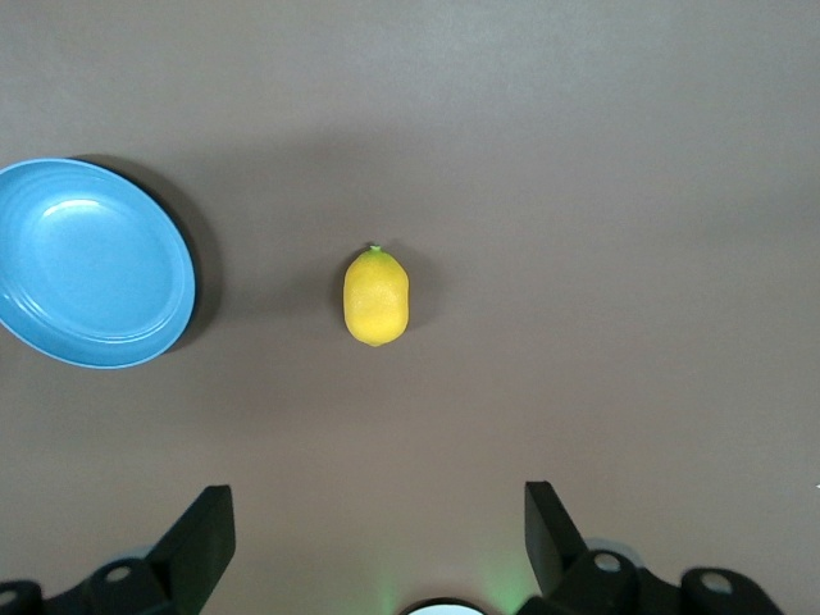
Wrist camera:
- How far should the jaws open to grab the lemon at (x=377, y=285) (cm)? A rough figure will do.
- 6 centimetres wide.
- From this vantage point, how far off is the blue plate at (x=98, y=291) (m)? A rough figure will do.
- 0.47 metres or so.
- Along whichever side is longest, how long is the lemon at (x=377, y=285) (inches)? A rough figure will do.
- Probably 4 inches.
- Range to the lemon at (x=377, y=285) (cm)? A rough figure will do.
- It's roughly 42 centimetres from the lens.
